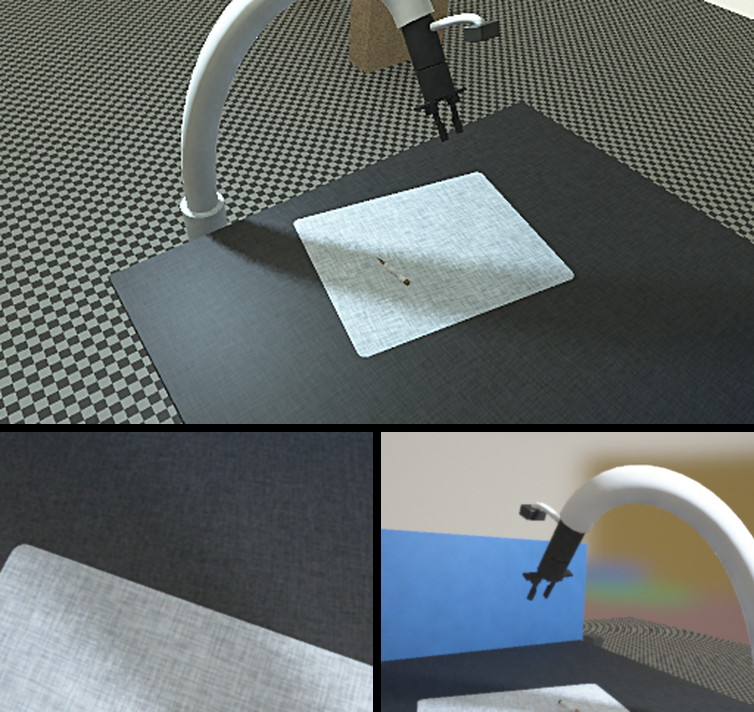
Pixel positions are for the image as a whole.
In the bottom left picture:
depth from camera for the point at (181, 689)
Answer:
Close to 453 millimeters.
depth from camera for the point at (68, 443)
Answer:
Close to 569 millimeters.
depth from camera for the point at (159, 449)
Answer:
Close to 574 millimeters.
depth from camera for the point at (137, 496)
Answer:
Close to 542 millimeters.
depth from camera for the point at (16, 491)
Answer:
Close to 535 millimeters.
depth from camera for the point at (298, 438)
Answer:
Close to 600 millimeters.
